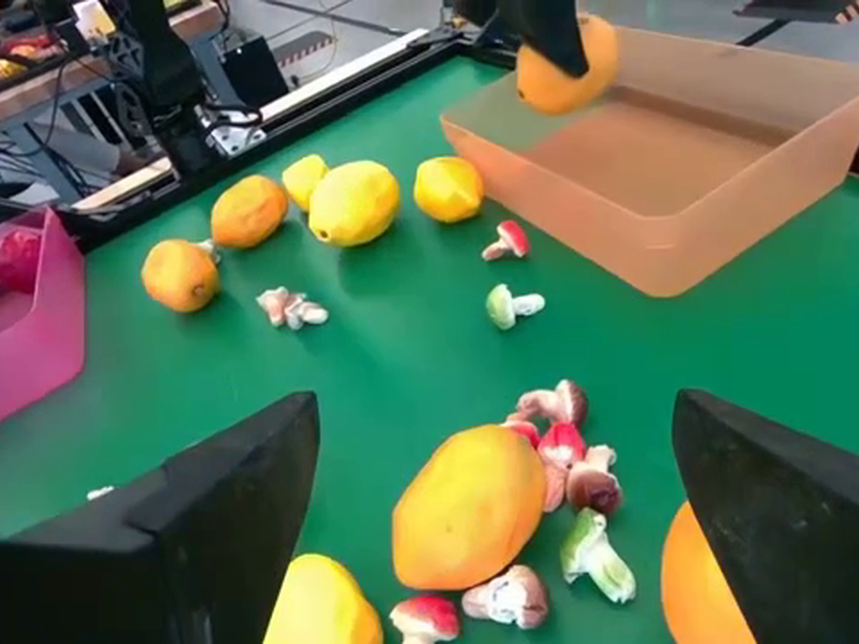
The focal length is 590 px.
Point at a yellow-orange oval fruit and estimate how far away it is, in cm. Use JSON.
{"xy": [467, 510], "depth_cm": 23.7}
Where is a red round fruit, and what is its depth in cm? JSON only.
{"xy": [18, 249], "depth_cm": 58.1}
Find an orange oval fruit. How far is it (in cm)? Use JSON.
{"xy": [702, 609], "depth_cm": 18.2}
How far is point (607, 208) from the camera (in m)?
0.337
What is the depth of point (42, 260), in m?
0.514
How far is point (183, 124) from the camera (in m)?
0.661
